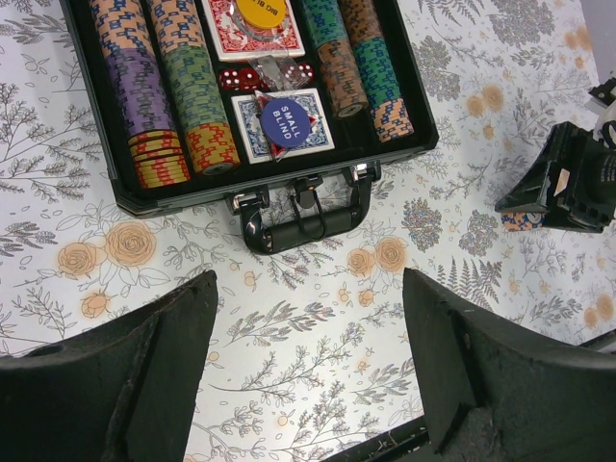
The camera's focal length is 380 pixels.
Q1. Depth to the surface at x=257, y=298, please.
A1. 355 mm

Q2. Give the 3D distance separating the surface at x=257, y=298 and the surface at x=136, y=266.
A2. 110 mm

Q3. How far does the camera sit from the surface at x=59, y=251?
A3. 297 mm

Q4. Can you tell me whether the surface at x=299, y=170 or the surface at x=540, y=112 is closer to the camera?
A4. The surface at x=299, y=170

